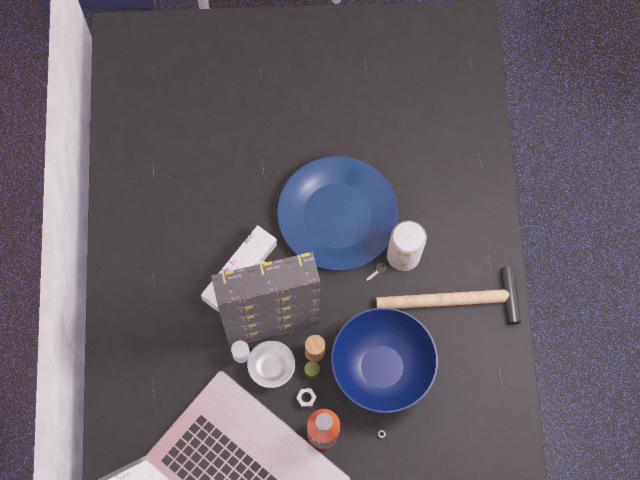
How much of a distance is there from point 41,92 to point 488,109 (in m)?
1.40

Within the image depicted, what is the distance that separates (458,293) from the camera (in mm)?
2119

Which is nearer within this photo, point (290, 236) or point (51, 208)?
point (51, 208)

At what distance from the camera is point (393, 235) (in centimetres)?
204.9

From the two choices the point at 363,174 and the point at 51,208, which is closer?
the point at 51,208

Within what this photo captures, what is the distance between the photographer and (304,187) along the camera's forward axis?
2.20 m

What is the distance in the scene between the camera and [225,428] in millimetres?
2043

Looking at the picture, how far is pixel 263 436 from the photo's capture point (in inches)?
80.29

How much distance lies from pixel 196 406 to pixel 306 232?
0.40 m

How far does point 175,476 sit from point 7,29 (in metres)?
1.65

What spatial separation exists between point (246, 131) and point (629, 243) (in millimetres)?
1242

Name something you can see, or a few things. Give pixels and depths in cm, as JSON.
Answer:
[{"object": "cylinder", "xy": [240, 351], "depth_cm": 205.1}, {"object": "bottle", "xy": [323, 428], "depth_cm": 191.8}]

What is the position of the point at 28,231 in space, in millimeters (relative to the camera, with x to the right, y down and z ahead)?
(-783, -23, 2950)

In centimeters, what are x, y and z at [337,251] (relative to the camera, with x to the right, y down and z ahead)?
(3.4, 2.3, 215.9)

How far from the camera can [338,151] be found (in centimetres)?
223.2

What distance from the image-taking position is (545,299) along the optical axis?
2.91 meters

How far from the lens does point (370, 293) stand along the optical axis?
7.021 ft
